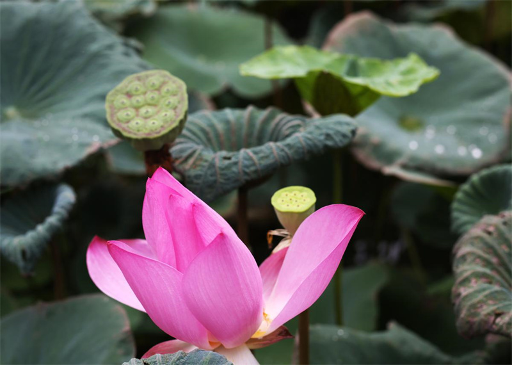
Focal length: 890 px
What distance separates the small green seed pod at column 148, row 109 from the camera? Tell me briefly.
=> Roughly 72.7 cm.
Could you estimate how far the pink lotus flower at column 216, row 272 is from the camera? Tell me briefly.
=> 58.8 cm or so.
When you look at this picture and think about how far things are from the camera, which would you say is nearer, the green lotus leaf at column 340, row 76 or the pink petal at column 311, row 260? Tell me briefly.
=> The pink petal is closer.
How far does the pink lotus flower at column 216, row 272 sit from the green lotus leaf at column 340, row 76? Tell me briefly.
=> Straight line: 29.9 cm.
